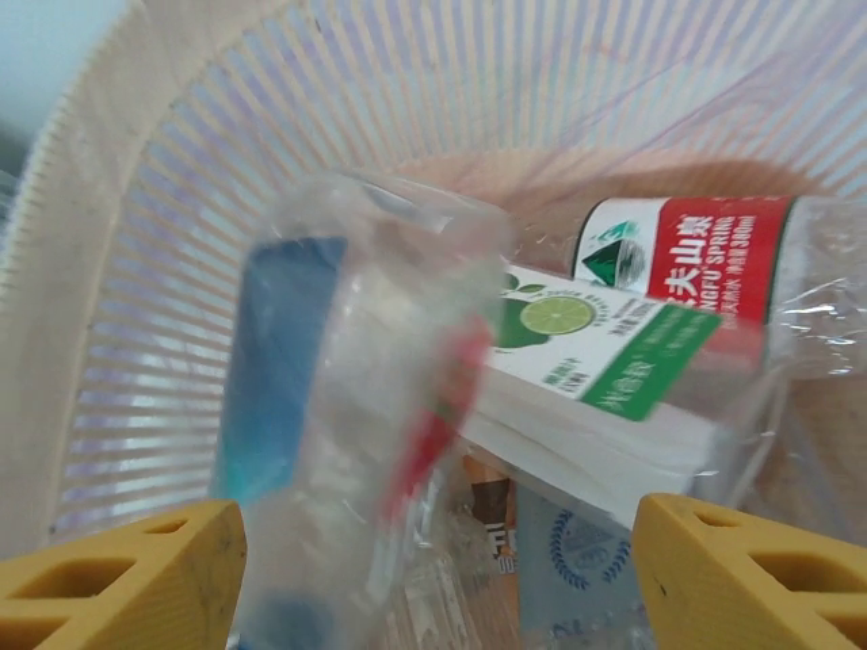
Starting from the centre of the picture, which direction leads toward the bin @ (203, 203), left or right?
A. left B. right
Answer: A. left
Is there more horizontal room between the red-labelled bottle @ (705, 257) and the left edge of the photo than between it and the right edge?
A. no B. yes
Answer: B. yes
